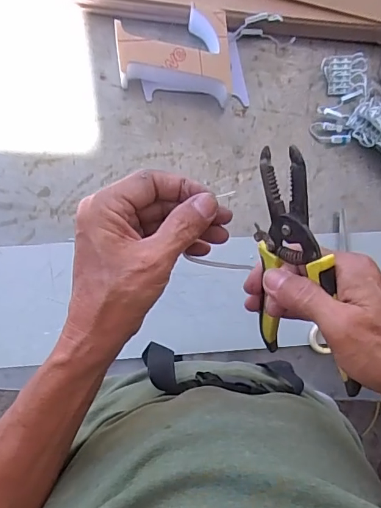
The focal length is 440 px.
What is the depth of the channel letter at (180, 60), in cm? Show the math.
Edge pixels: (116, 55), (239, 55)
True size ≈ 13.9 cm
Apparent size = 239 - 116 = 123 px
Distance from the camera = focal length · true size / apparent size = 440 · 13.9 / 123 = 49.7 cm
